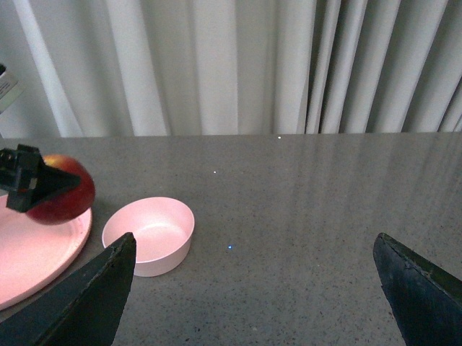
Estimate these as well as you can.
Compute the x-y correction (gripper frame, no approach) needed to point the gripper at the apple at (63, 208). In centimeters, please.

Move the gripper 21.4 cm to the left and 13.9 cm down.

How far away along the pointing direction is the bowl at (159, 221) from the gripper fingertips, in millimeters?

Roughly 278 mm.

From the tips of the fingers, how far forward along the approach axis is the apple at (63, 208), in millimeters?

205 mm in the pointing direction.

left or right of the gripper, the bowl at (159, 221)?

The bowl at (159, 221)? left.

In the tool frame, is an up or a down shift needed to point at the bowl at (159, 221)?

In the tool frame, the vertical direction toward the bowl at (159, 221) is down.

